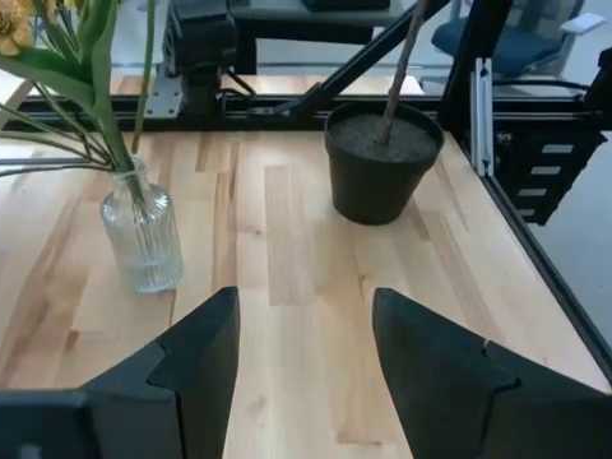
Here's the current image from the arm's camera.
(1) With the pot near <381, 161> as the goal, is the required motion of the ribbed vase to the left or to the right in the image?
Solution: Right.
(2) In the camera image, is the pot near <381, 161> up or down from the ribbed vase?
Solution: Up.
